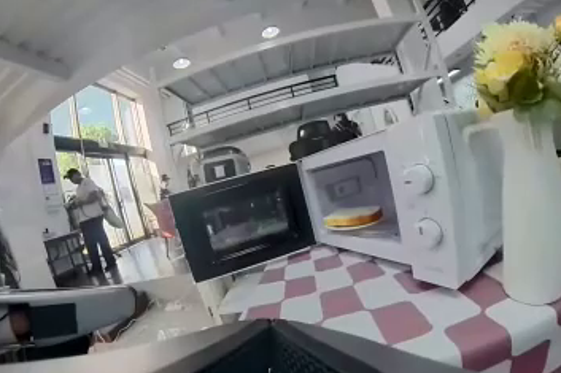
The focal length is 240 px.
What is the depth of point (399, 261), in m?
0.398
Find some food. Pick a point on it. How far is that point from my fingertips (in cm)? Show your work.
Where the fingertips would meet: pixel (259, 319), depth ≈ 10.7 cm
Food: pixel (353, 216), depth ≈ 54.1 cm
Forward = object depth − fingertip depth = 54.1 − 10.7 = 43.4 cm
Right of the fingertips ≈ 19.1 cm
Down from the fingertips ≈ -3.1 cm
Total distance = √(forward² + right² + down²) = √(43.4² + 19.1² + (-3.1)²) = 47.5 cm
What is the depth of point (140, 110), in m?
5.853
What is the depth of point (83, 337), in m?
0.125
